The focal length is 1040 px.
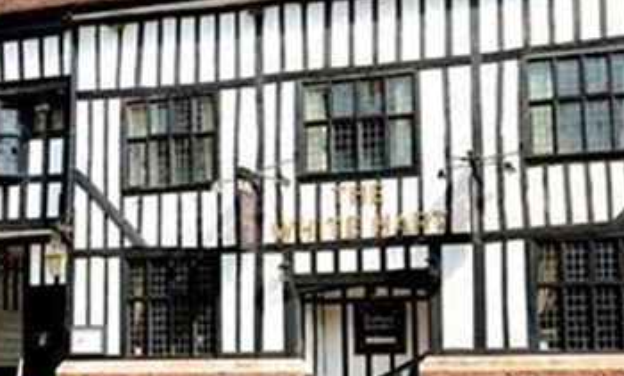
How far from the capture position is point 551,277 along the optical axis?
12971mm

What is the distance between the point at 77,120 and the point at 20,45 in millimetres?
1680

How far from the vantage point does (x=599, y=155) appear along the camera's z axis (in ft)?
42.5

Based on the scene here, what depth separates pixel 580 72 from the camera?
13.2 m

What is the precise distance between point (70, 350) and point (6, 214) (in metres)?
2.50

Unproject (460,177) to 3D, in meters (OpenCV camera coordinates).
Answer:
(1.84, -0.12, 13.35)

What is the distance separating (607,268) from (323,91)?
4281 millimetres

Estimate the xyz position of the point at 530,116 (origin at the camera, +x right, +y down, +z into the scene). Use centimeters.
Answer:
(266, -85, 1329)

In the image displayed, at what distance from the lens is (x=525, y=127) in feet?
43.4

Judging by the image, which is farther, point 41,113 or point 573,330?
point 41,113

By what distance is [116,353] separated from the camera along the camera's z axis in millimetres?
14158

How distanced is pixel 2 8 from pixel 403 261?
734cm

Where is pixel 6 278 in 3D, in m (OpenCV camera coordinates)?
(-5.61, 1.65, 18.64)

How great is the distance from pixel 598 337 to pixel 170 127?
6.28 metres

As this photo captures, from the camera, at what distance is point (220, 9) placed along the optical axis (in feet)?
47.9

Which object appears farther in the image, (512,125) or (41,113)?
(41,113)

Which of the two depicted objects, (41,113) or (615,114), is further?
(41,113)

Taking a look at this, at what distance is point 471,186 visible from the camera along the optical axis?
13161mm

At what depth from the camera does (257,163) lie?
14170 mm

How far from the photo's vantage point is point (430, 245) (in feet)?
43.5

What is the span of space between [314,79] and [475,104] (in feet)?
7.05
